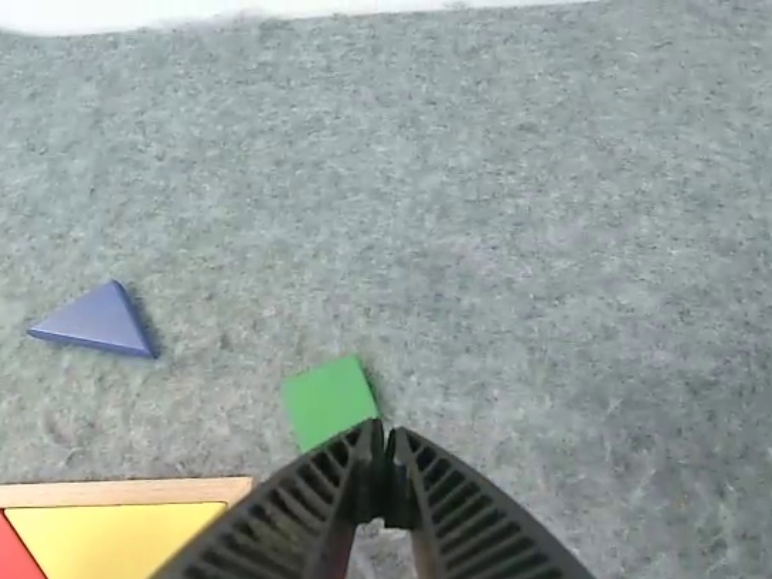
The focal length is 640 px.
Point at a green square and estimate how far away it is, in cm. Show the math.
Pixel: (329, 399)
Edge pixels: (289, 418), (368, 384)
Size in pixels = sqrt((368 - 289)^2 + (418 - 384)^2) = 86 px
Real size ≈ 3.7 cm
Distance = focal length * real size / size in pixels = 640 * 3.7 / 86 = 27.5 cm
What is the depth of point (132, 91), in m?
0.386
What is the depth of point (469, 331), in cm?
29.2
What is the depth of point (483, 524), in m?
0.101
